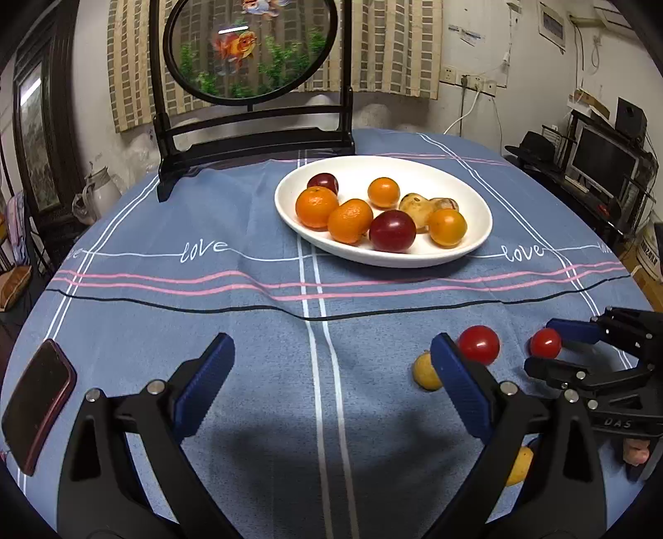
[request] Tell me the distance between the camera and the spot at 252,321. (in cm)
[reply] 18.1 cm
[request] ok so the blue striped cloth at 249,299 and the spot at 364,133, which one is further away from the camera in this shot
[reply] the spot at 364,133
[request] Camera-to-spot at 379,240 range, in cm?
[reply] 21.6 cm
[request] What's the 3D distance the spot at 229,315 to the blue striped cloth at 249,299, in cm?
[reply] 2.1 cm
